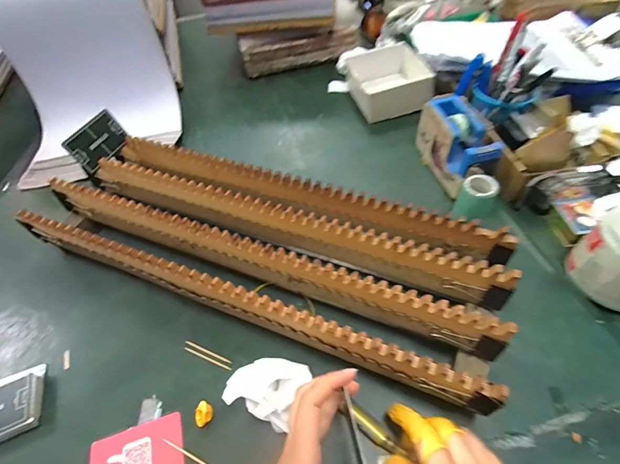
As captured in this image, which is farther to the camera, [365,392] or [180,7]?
[180,7]

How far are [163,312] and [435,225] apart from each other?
33.0 cm

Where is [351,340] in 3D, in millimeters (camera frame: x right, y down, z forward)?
(37, 97, 313)

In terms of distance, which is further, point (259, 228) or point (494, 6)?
point (494, 6)

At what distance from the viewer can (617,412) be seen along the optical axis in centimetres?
32.7

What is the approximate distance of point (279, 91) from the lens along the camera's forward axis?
71.4 centimetres

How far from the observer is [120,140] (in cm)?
52.4

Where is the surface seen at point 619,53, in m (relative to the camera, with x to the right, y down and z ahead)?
(0.521, -0.302, 0.590)

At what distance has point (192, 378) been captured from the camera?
367 mm

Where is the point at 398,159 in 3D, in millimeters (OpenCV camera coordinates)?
(148, -122, 586)

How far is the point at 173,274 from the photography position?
37.1cm

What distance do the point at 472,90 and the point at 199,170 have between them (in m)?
0.434

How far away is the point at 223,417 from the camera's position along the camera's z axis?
0.343 m

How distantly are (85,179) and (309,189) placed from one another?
15.67 inches

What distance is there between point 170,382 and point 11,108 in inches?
32.88

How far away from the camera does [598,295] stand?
398 mm

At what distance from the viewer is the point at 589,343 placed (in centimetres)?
36.1

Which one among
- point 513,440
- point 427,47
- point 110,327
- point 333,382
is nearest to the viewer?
point 333,382

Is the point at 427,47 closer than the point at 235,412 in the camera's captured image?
No

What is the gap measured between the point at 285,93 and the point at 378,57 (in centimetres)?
19.3

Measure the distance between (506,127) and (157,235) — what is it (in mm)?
496

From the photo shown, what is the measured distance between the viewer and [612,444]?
0.314 metres

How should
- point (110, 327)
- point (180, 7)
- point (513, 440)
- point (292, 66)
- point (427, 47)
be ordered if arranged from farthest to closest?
point (180, 7) → point (292, 66) → point (427, 47) → point (110, 327) → point (513, 440)
